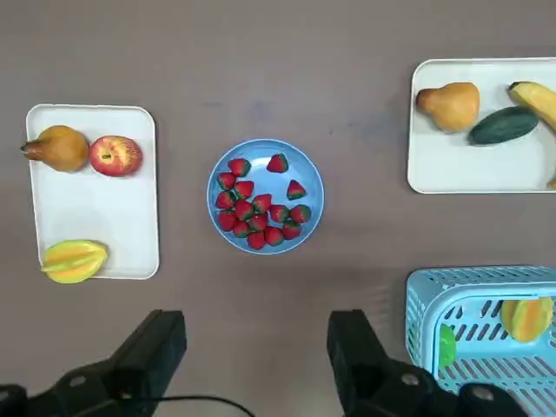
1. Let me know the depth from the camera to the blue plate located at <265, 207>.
0.565 metres or so.
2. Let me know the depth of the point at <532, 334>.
0.573 metres or so.
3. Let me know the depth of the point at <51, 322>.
0.641 metres or so.
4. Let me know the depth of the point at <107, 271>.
0.621 metres or so.
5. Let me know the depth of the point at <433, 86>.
0.554 metres or so.
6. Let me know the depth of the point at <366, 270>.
0.613 metres or so.
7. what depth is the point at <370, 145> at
I'd say 0.575 metres.
